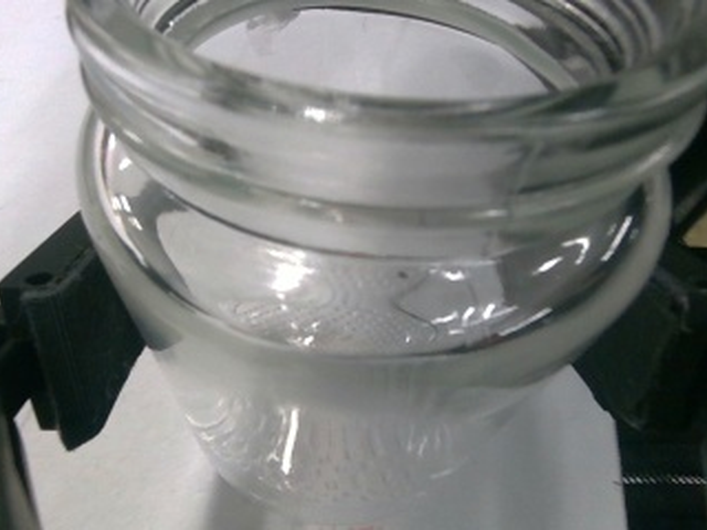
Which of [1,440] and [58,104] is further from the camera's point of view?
[58,104]

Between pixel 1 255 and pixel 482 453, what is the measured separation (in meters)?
0.195

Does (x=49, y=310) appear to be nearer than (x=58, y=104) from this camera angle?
Yes

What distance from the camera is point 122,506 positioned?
0.139 metres

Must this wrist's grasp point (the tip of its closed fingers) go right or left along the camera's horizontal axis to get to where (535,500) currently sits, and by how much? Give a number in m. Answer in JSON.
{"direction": "right", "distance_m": 0.066}

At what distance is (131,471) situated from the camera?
145 millimetres

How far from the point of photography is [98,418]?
0.261 ft

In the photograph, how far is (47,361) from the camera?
2.74 inches

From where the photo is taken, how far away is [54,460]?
0.142 metres

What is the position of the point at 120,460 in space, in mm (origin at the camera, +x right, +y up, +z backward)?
(-74, -62, -146)

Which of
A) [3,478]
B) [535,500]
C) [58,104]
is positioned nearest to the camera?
[3,478]

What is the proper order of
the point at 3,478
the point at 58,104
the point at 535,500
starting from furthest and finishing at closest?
1. the point at 58,104
2. the point at 535,500
3. the point at 3,478

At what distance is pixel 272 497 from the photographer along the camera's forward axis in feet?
0.443

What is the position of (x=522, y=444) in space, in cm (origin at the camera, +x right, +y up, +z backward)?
(6.0, -6.4, -17.7)

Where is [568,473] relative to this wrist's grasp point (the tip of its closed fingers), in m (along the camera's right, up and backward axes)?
(0.080, -0.078, -0.067)

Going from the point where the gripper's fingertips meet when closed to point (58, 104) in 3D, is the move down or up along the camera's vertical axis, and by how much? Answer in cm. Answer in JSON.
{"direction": "up", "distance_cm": 7.3}

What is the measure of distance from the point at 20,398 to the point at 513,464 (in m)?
0.156

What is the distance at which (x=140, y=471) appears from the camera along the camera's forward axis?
14.6 cm

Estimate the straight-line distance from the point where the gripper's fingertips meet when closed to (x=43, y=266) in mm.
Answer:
57

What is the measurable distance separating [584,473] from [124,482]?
6.14 inches

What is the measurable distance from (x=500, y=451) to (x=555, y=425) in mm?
26

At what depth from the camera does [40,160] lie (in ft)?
0.659

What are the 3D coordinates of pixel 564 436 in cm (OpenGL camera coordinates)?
(7.7, -6.3, -18.2)

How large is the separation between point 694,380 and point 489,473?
0.104 metres

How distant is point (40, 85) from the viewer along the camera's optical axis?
22.5cm

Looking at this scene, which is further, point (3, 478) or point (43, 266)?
point (43, 266)

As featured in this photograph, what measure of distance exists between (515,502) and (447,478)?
2.4 centimetres
